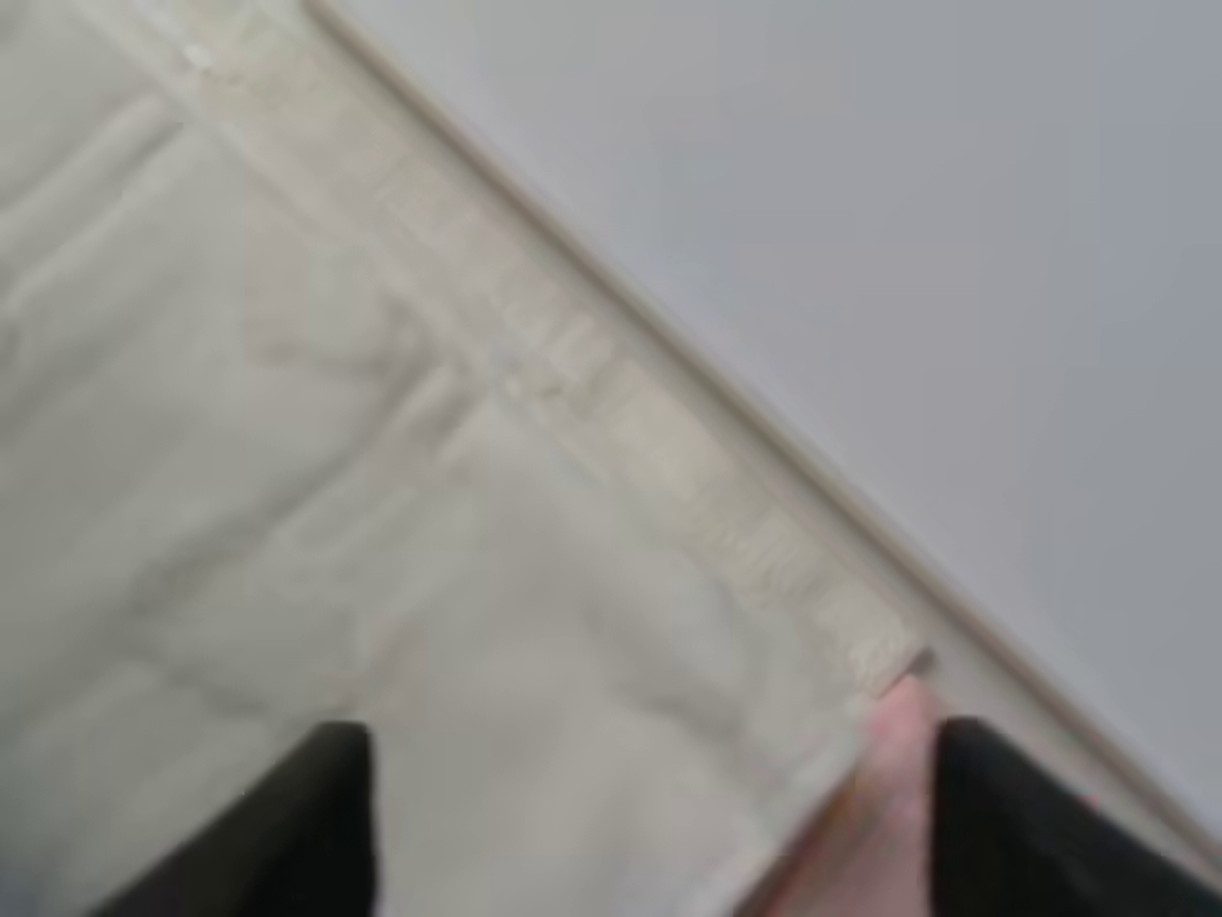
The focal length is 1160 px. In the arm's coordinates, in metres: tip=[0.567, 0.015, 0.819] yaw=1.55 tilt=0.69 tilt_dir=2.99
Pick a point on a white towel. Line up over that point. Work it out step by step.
White towel: pixel (384, 537)
Spot straight below the gripper: (565, 772)
Gap right in the picture ≈ -0.031 m
Gap up in the picture ≈ 0.038 m
Picture right, in the arm's axes = (cos(yaw), sin(yaw)) = (cos(1.55), sin(1.55)) = (0.021, 1.000)
Picture up, in the arm's axes = (-sin(yaw), cos(yaw)) = (-1.000, 0.021)
Move = gap right · picture right + gap up · picture up = -0.031 · (0.021, 1.000) + 0.038 · (-1.000, 0.021) = (-0.039, -0.030) m
Target = tip + move = (0.567, 0.015) + (-0.039, -0.030) = (0.528, -0.015) m
Distance to move = √((-0.039)² + (-0.030)²) = 0.049 m
Lined up to begin with (within 0.02 m)? 0.049 ≥ 0.02, so no
